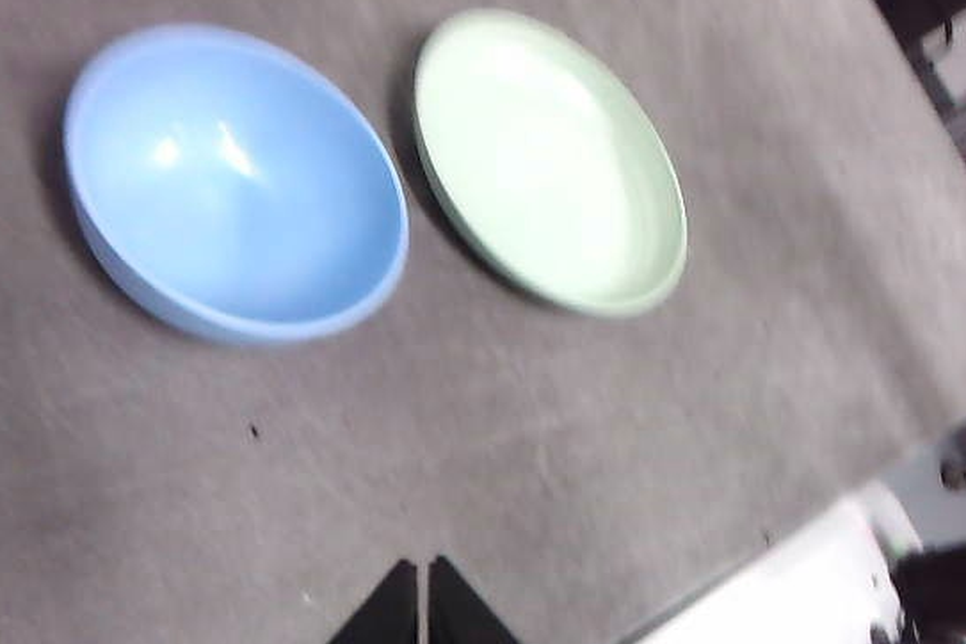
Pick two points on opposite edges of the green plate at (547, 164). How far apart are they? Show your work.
True size ≈ 20.1 cm
Edges: (450, 20), (644, 310)
Size in the image = √((644 − 450)² + (310 − 20)²) = 349 px
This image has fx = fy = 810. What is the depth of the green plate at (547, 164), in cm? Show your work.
Depth = focal length × true size / size in the image = 810 × 20.1 / 349 = 46.7 cm
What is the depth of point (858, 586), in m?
0.516
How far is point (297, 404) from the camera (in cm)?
35.3
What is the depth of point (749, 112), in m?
0.677
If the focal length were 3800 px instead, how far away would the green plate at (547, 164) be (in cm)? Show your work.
Depth = focal length × true size / size in the image = 3800 × 20.1 / 349 = 218.9 cm
